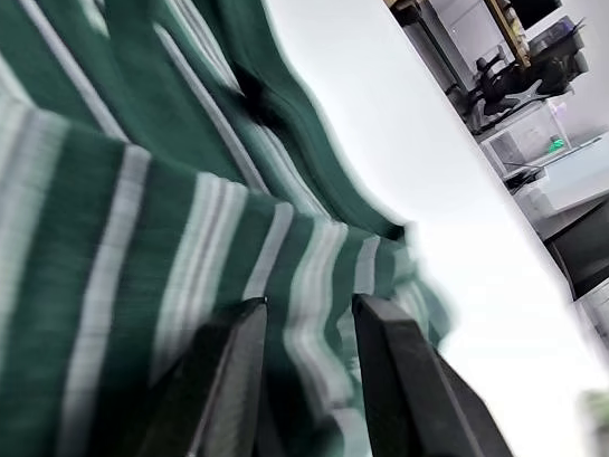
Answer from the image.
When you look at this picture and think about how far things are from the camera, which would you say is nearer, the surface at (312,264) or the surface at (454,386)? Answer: The surface at (454,386)
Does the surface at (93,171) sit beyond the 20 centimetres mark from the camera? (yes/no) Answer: No
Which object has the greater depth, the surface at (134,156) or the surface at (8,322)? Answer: The surface at (134,156)
